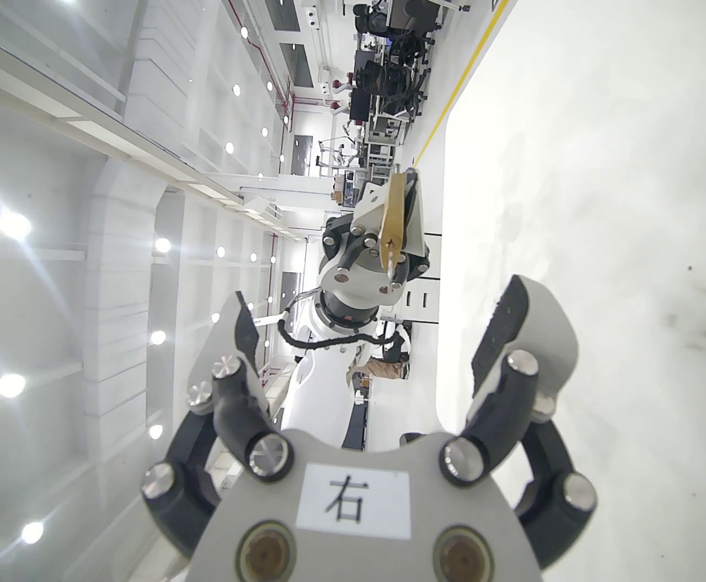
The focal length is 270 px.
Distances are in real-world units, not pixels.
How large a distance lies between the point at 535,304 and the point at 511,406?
0.039 metres

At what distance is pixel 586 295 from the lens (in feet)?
0.757

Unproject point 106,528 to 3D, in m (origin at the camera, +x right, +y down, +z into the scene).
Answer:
(-3.700, 3.708, 3.286)

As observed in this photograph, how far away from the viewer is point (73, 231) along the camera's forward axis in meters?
3.163

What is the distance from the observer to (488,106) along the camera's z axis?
0.421 meters

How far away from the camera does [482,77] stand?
448 millimetres

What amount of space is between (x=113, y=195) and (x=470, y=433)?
479.5 cm

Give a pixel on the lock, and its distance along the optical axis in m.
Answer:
[396,209], 0.170 m

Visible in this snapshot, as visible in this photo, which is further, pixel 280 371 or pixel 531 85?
pixel 280 371

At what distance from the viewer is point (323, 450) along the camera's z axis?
0.219ft

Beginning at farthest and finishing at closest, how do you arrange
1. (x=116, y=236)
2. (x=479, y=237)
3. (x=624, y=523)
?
(x=116, y=236) > (x=479, y=237) > (x=624, y=523)

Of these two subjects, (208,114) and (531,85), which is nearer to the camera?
(531,85)

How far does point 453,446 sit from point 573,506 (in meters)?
0.037

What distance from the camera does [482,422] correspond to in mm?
71

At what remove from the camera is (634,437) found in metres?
0.177

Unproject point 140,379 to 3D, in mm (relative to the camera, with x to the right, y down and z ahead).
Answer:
(-3513, 1666, 4064)

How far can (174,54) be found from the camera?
389.1cm

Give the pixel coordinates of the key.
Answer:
[391, 268]
